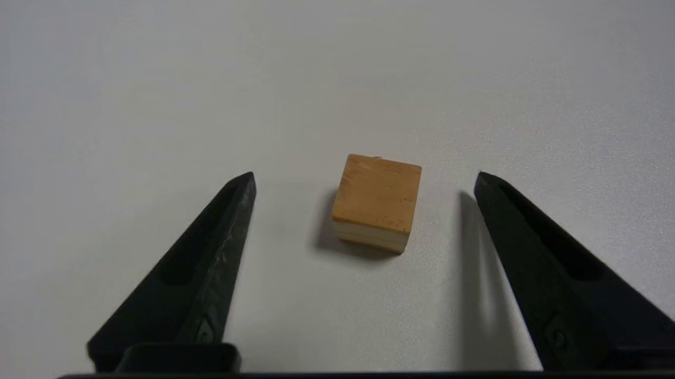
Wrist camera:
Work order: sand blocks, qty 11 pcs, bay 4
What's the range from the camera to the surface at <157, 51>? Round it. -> 18 centimeters
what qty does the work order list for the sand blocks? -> The work order lists 11 pcs.
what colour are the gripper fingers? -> black
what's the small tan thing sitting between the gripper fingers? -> a wooden cube
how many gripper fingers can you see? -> two
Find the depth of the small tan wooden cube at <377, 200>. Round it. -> 11 centimeters
